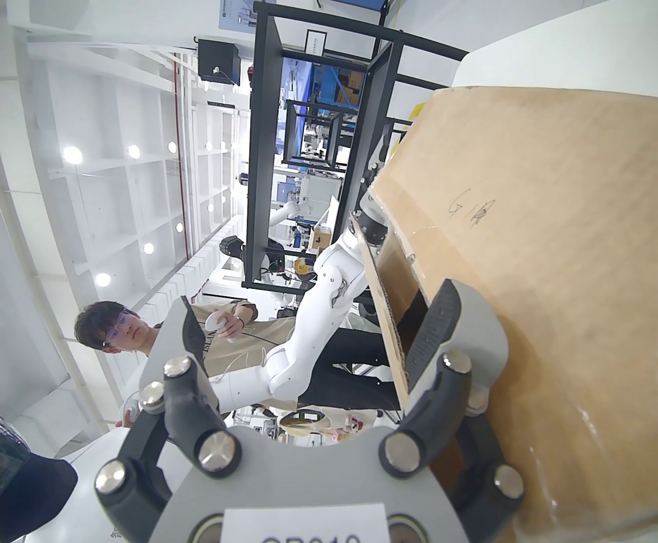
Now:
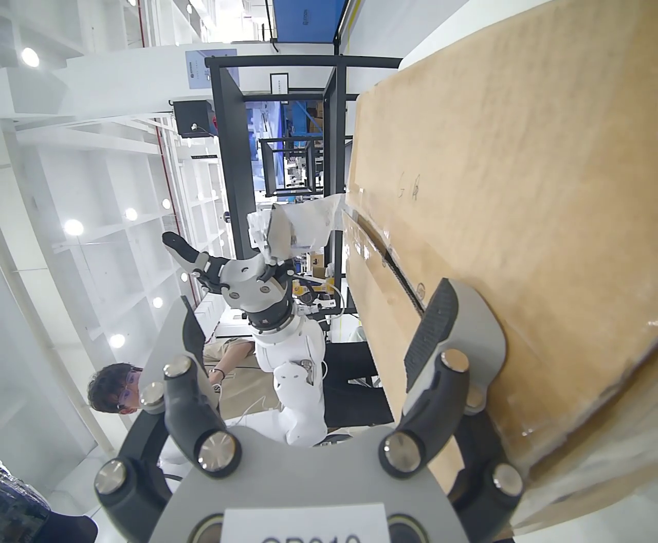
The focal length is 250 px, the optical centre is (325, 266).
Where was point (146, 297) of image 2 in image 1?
[138, 241]
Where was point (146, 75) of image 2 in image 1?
[174, 5]
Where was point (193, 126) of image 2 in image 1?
[215, 70]
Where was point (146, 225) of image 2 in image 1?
[148, 166]
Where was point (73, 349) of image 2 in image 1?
[57, 280]
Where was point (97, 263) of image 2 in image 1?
[93, 196]
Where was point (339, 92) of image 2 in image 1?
[390, 71]
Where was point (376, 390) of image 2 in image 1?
[355, 377]
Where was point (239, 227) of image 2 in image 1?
[256, 193]
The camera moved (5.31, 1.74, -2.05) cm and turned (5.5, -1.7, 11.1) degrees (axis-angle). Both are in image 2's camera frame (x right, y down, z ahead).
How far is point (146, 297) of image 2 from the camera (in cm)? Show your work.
Match in image 1: (138, 241)
Lens distortion: small
Without the rotation = (138, 241) rotated by (-5.5, 1.7, -11.1) degrees = (150, 300)
Shift in x = 150 - 146 = 4 px, too small to triangulate
Depth: about 413.3 cm
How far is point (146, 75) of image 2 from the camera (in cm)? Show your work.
Match in image 1: (174, 5)
Lens distortion: too large to triangulate
Depth: about 279.2 cm
